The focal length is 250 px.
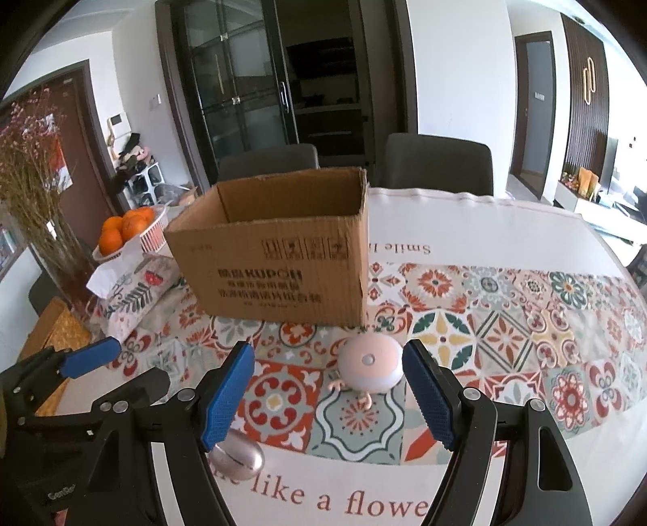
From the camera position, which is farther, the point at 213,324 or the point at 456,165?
the point at 456,165

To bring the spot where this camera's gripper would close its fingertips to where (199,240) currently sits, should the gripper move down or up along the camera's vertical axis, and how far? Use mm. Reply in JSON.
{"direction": "up", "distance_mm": 78}

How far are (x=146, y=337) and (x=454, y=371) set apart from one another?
456mm

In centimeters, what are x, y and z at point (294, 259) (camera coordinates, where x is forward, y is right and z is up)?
(24.0, -3.2, 1.9)

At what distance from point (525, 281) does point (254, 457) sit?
1.462 ft

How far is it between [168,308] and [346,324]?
313mm

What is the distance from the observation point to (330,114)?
2.70 meters

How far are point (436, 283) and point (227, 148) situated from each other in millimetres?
1734

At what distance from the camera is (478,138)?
1.05 meters

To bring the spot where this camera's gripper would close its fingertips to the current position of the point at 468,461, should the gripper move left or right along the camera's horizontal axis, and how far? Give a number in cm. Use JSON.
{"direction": "right", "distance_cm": 3.6}

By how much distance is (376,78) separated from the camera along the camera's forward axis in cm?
112.4

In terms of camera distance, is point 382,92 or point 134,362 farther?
point 382,92

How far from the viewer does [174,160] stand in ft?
4.86

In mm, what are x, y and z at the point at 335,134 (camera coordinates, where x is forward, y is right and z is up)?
(2877, 106, 1886)

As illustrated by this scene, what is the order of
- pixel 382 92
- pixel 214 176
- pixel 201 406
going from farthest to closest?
pixel 214 176
pixel 382 92
pixel 201 406

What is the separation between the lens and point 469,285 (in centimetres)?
33.1

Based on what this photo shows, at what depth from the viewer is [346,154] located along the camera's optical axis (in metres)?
3.05

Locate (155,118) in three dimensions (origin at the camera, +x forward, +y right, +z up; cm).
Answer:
(123.4, -128.5, 119.3)

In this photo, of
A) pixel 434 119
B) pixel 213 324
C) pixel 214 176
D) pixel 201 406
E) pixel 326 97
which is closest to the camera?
pixel 201 406

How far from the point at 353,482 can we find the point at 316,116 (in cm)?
345.6

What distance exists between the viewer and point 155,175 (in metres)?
1.50

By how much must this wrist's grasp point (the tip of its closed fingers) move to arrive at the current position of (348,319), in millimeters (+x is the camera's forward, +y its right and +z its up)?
(163, 24, -11)

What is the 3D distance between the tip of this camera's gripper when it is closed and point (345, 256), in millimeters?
114

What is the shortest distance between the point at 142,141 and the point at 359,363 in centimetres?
224.5

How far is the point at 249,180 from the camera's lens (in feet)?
1.11

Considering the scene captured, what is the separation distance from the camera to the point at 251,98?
123.2cm

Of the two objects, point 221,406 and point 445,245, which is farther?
point 445,245
